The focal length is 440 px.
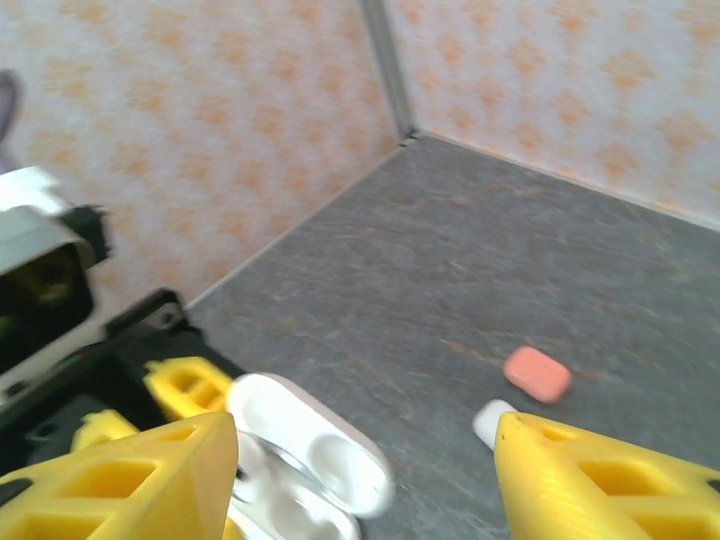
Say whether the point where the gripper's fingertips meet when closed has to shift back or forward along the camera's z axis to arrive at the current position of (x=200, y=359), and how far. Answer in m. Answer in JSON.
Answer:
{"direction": "forward", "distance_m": 0.081}

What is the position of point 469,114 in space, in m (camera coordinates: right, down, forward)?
(0.182, -0.264, 0.760)

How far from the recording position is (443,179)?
2.430 ft

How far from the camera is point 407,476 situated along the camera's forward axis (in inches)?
16.98

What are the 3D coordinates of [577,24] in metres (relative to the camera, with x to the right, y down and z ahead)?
(0.255, -0.289, 0.520)

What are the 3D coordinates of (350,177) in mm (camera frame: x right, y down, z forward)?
(-29, -183, 903)

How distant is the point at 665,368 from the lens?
1.396ft

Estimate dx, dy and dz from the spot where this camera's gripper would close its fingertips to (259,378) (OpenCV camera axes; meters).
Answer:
(-0.035, 0.001, 0.050)

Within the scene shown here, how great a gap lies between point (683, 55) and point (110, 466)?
0.59 meters

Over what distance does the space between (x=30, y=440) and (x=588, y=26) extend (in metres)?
0.62

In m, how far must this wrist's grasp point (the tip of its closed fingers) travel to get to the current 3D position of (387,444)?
0.40

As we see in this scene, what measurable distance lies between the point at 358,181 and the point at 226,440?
29.59 inches

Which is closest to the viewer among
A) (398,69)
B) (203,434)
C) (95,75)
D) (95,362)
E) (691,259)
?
(203,434)

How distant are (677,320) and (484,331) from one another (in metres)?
0.20

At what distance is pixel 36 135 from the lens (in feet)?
1.85

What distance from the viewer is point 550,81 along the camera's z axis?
23.50 inches

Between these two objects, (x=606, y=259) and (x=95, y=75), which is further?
(x=95, y=75)

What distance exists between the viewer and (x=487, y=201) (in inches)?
26.35

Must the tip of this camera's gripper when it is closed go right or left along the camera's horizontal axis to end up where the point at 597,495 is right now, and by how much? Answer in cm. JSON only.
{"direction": "right", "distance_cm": 3.2}

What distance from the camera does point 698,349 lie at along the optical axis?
1.406 feet

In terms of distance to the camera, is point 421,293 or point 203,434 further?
point 421,293

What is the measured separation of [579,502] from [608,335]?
46.9 cm

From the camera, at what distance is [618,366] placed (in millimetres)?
441

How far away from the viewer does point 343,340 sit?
571 millimetres

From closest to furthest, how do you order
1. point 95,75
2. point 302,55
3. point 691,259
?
point 691,259, point 95,75, point 302,55

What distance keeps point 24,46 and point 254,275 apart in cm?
41.0

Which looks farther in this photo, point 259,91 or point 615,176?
point 259,91
